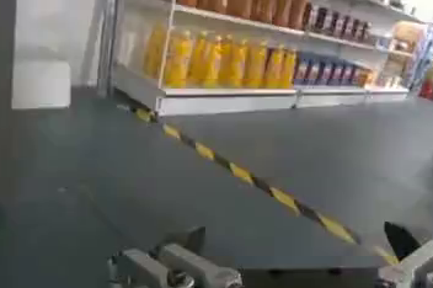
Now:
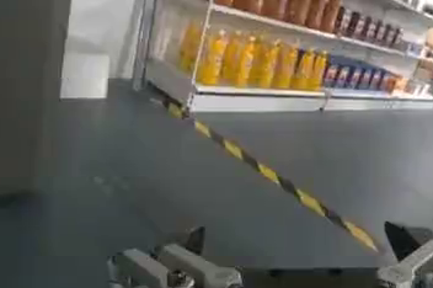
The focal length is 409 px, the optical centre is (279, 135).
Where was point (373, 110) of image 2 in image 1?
[346, 104]
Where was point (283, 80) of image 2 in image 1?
[253, 79]
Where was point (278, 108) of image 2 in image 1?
[250, 108]
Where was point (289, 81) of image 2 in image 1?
[260, 80]
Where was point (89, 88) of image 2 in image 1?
[50, 96]
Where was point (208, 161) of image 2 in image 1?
[178, 164]
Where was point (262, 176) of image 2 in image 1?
[235, 176]
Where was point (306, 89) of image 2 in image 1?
[278, 87]
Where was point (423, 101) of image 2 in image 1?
[395, 93]
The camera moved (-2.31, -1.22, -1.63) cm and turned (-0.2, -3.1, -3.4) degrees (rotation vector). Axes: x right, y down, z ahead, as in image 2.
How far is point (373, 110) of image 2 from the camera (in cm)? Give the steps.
In image 1: (346, 104)
Lens distortion: small
Without the rotation = (346, 104) rotated by (0.2, 3.1, 3.4) degrees = (371, 107)
Shift in y = 107 - 110 = -3 px, too small to triangulate
Depth by eye: about 306.3 cm
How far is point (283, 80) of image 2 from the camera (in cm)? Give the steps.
In image 1: (253, 79)
Lens distortion: small
Without the rotation = (253, 79) rotated by (0.2, 3.1, 3.4) degrees = (279, 77)
Shift in x = 279 - 283 = -4 px, too small to triangulate
Depth by eye: about 211.2 cm
